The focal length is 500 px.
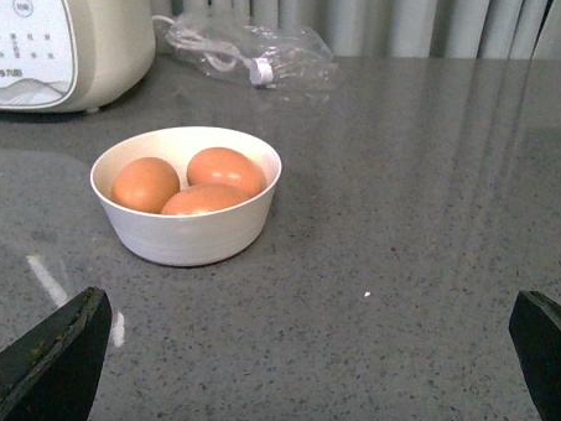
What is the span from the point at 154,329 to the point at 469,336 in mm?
163

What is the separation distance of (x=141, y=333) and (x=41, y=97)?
29.6 cm

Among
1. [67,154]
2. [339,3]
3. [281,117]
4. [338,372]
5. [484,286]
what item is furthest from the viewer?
[339,3]

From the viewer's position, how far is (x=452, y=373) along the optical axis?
0.239 m

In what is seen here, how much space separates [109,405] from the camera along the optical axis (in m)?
0.218

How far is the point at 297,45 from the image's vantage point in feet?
1.898

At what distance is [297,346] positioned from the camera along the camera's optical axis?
250 millimetres

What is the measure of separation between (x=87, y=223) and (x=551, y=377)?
30.5cm

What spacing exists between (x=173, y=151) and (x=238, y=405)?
19.5cm

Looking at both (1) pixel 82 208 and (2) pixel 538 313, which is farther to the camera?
(1) pixel 82 208

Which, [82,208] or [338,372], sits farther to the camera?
[82,208]

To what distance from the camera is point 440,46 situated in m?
0.735

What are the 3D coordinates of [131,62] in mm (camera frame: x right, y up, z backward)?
(-153, 152, -496)

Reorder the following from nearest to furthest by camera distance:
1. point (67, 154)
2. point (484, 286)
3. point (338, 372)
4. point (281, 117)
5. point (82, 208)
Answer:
1. point (338, 372)
2. point (484, 286)
3. point (82, 208)
4. point (67, 154)
5. point (281, 117)

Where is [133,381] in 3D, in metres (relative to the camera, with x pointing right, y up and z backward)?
(-0.069, -0.080, -0.229)

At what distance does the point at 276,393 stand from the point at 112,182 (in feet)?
0.554

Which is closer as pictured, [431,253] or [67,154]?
[431,253]

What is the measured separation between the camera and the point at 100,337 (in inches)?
3.81

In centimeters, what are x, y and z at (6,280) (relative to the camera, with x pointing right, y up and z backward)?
(-16.1, -4.1, -28.4)

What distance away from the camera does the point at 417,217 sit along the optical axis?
352 millimetres

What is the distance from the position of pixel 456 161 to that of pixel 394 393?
0.843 ft

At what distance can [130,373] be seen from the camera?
0.233 metres

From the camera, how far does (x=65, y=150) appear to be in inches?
16.84
